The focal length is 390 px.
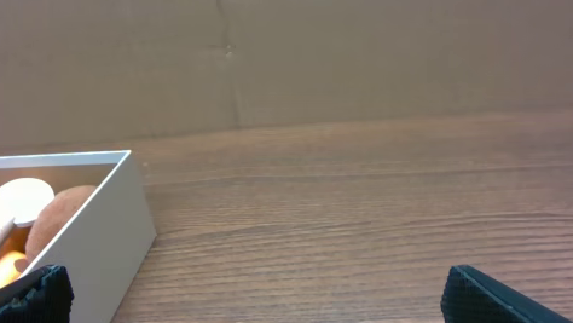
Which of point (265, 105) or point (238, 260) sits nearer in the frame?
point (238, 260)

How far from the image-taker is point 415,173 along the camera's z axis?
18.83 inches

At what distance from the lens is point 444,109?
2.010 feet

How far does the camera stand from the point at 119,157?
364 millimetres

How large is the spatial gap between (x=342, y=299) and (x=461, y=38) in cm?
41.8

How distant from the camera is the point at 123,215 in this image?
344 mm

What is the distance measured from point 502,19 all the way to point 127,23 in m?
0.527

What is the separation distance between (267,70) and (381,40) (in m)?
0.168

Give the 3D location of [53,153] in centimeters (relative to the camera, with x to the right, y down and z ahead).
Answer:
(-39.2, -1.4, 62.6)

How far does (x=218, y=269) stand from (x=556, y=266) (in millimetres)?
282

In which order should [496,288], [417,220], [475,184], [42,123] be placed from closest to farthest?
[496,288] < [417,220] < [475,184] < [42,123]

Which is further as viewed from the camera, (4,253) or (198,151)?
(198,151)

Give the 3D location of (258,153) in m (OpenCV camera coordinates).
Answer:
(-0.042, -0.012, 0.560)

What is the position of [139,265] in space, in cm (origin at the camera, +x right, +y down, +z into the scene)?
(-14.3, 10.1, 37.3)

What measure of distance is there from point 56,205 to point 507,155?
0.494 metres

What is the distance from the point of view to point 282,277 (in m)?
0.349

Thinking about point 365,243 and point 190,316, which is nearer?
point 190,316

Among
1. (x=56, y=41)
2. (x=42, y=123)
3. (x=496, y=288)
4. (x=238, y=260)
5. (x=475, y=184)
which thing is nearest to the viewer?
(x=496, y=288)

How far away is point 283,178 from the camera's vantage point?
494 mm

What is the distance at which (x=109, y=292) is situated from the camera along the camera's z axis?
12.51 inches

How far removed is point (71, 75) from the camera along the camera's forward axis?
1.946 feet

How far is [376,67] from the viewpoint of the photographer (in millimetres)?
582

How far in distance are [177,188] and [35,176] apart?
0.164 meters
